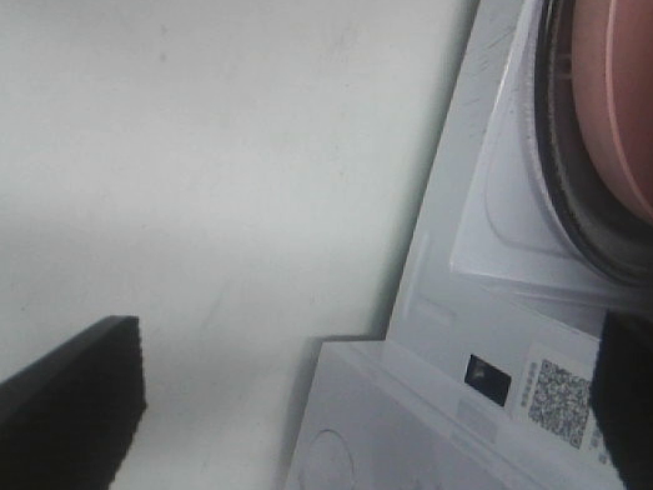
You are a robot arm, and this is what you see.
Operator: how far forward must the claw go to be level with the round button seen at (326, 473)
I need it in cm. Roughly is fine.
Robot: Approximately 11 centimetres.
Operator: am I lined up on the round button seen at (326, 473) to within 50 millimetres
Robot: No.
